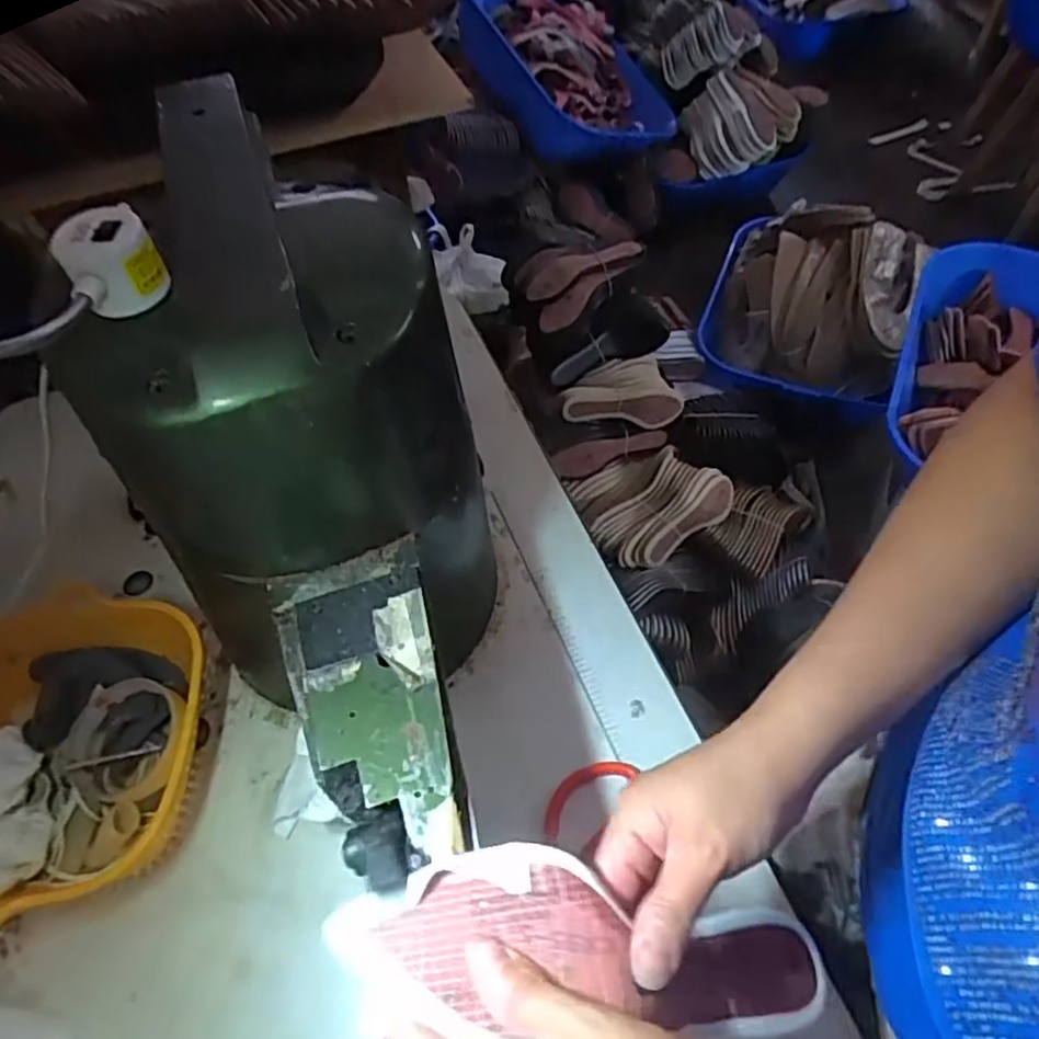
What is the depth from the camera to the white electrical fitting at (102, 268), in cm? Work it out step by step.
Edges: (79, 212), (145, 312)
Physical span across the view: about 5.5 cm
Span in the image = sqrt((145 - 79)^2 + (312 - 212)^2) = 120 px
Focal length: about 730 px
Depth = focal length * physical span / span in the image = 730 * 5.5 / 120 = 33.5 cm
